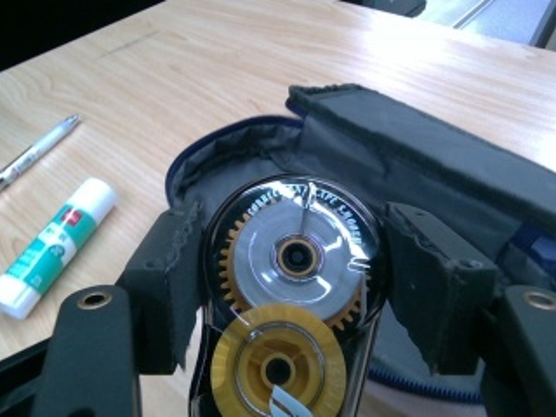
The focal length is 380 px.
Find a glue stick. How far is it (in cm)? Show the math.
Position in the image: (18, 291)
Edges: (1, 309), (109, 188)
Size in the image = √((109 − 1)² + (309 − 188)²) = 162 px
True size ≈ 9.5 cm
Depth = focal length × true size ÷ size in the image = 380 × 9.5 ÷ 162 = 22.3 cm
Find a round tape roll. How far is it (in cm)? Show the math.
Position in the image: (278, 350)
Edges: (213, 358), (343, 361)
Size in the image = √((343 − 213)² + (361 − 358)²) = 130 px
True size ≈ 2.7 cm
Depth = focal length × true size ÷ size in the image = 380 × 2.7 ÷ 130 = 7.9 cm
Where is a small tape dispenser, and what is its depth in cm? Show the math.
Position in the image: (294, 263)
Edges: (207, 292), (381, 305)
Size in the image = √((381 − 207)² + (305 − 292)²) = 174 px
True size ≈ 4.0 cm
Depth = focal length × true size ÷ size in the image = 380 × 4.0 ÷ 174 = 8.7 cm
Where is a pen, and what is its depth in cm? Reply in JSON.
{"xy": [6, 178], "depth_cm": 29.7}
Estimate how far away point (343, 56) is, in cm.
40.2
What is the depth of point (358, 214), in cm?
9.3
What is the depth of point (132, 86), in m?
0.390
